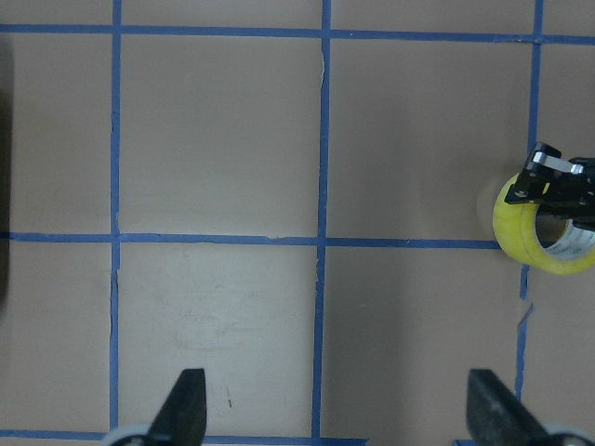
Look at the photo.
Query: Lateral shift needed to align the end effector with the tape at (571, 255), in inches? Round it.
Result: 11 inches to the right.
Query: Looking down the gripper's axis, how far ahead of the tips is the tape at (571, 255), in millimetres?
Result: 287 millimetres along the approach axis.
